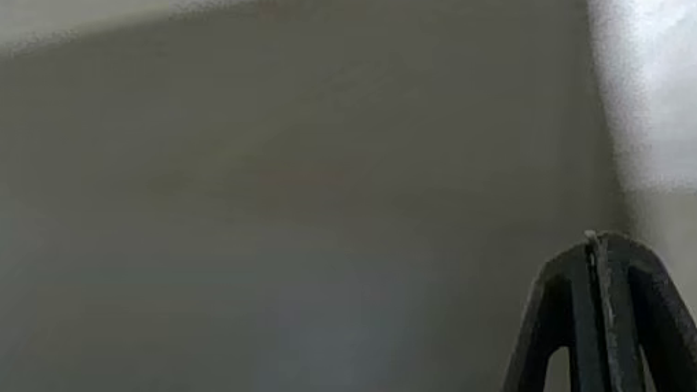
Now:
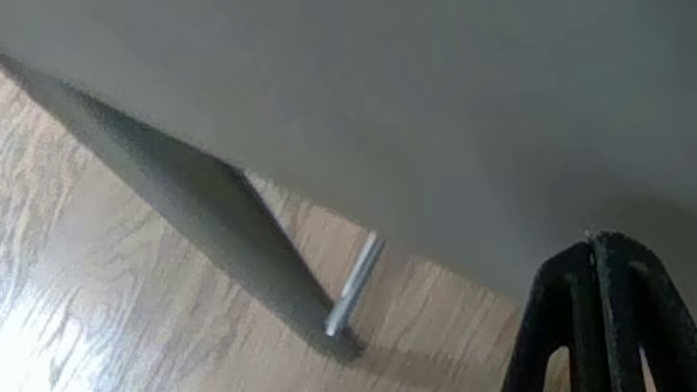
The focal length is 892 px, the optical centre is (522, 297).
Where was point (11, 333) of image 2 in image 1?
out of view
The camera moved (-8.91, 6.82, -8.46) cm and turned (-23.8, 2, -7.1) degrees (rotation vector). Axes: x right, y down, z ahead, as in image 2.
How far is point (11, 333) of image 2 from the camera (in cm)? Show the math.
Match in image 1: out of view, so can't triangulate
Estimated depth ≈ 92.6 cm
